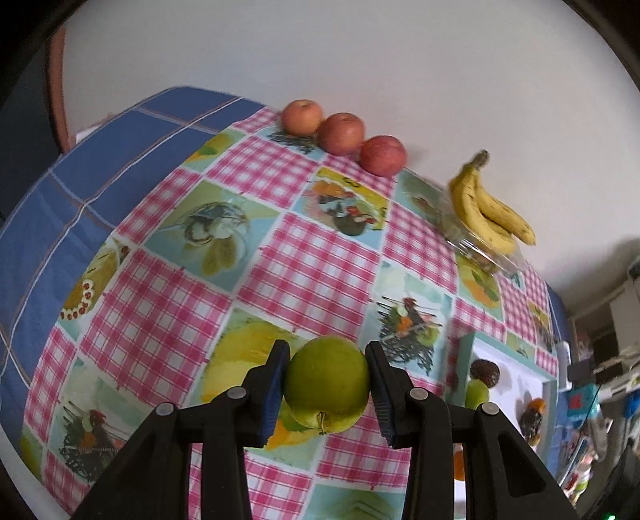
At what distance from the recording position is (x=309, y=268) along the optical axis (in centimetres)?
24.4

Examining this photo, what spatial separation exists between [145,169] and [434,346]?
0.418 meters

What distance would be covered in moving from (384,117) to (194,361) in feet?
1.473

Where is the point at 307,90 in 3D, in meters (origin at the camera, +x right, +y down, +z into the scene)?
(-0.024, -0.316, 0.377)

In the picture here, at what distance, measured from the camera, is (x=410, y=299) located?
26.2cm

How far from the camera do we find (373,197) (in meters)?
0.334

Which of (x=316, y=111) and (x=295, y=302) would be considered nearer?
(x=295, y=302)

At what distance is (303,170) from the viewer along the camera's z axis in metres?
0.318

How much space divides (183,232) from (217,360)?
0.131 m

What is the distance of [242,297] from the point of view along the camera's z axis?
0.679ft

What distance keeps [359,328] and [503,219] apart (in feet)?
0.984

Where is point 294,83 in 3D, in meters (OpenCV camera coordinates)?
(-0.048, -0.332, 0.373)

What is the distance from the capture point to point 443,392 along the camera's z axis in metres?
0.212

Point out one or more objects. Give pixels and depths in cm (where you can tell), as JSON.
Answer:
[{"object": "green apple", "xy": [327, 390], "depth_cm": 8.4}, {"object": "blue cloth", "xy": [88, 180]}]

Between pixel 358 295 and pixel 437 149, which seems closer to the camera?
pixel 358 295

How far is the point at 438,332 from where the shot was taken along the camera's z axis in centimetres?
25.2

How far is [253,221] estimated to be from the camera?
25.3 cm

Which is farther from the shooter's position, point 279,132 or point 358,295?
point 279,132
